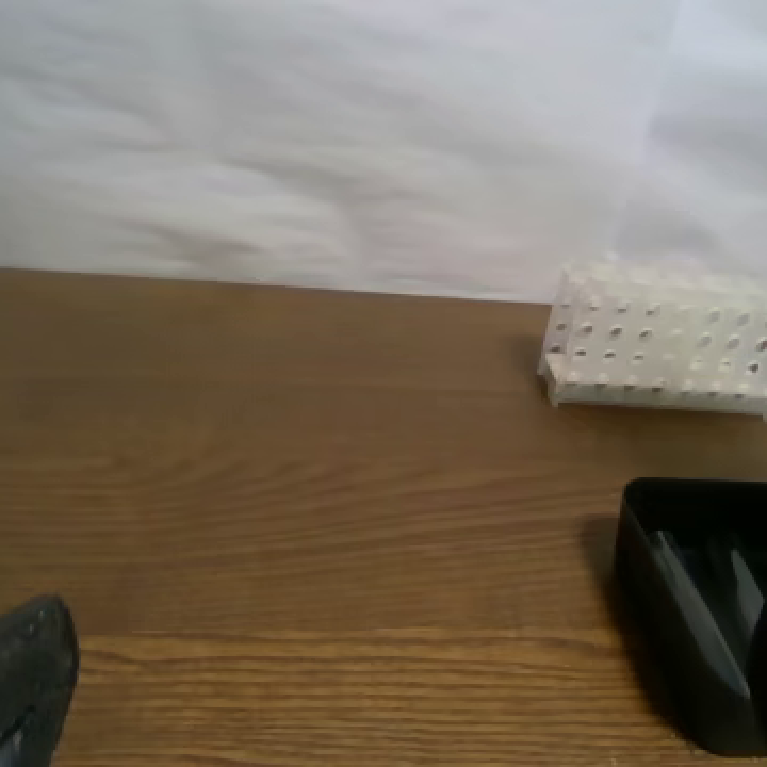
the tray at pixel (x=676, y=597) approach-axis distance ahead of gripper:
0.158 m
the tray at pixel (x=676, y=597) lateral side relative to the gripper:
right
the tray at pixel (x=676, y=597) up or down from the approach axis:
down
